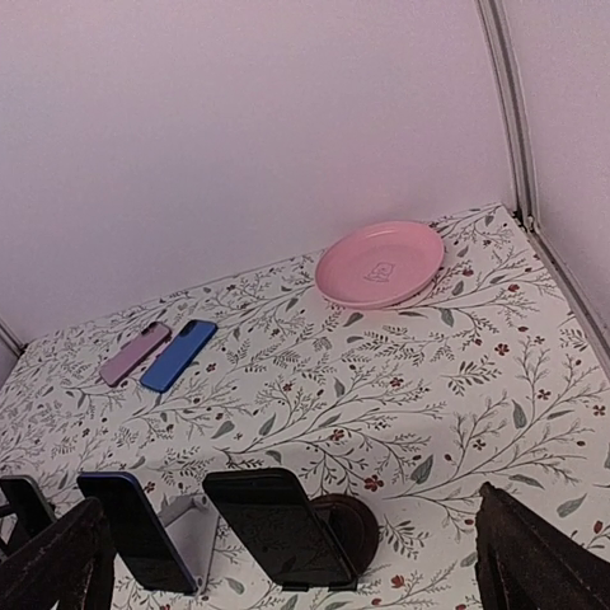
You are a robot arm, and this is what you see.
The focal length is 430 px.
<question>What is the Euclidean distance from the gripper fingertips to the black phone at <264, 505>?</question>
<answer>19.9 cm</answer>
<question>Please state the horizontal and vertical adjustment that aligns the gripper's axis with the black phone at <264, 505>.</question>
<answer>left 1.6 cm, down 15.3 cm</answer>
